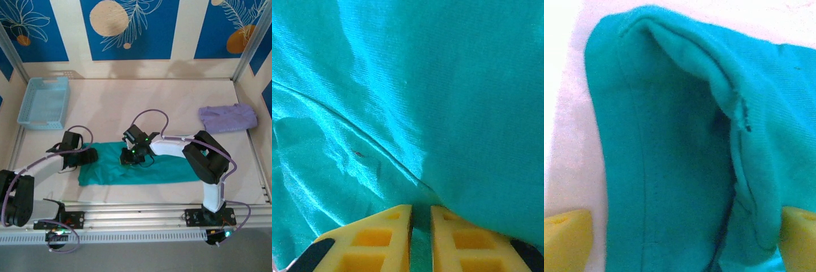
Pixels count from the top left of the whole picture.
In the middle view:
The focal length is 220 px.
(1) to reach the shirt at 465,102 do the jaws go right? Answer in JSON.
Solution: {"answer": true}
